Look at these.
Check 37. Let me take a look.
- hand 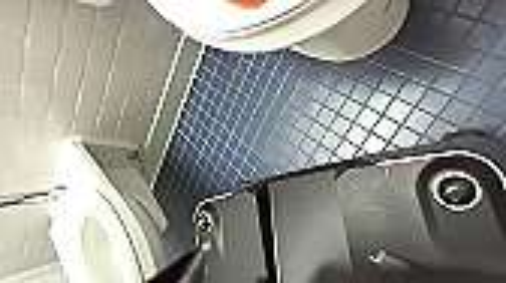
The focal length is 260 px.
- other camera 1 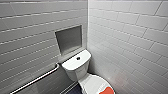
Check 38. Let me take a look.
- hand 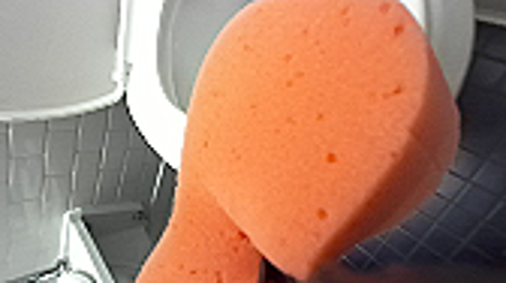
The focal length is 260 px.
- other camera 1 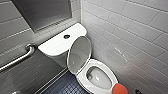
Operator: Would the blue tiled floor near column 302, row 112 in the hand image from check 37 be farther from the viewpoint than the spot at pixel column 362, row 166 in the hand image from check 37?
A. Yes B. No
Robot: A
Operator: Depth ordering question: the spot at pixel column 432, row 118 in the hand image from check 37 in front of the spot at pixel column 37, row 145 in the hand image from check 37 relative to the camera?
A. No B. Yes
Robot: B
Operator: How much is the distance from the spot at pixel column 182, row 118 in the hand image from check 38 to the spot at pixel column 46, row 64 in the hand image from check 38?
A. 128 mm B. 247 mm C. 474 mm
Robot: B
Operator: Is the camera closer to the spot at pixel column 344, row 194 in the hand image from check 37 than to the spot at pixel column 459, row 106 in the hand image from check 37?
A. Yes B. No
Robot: A
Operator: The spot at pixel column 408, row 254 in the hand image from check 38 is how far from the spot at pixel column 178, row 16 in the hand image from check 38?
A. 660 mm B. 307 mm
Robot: A
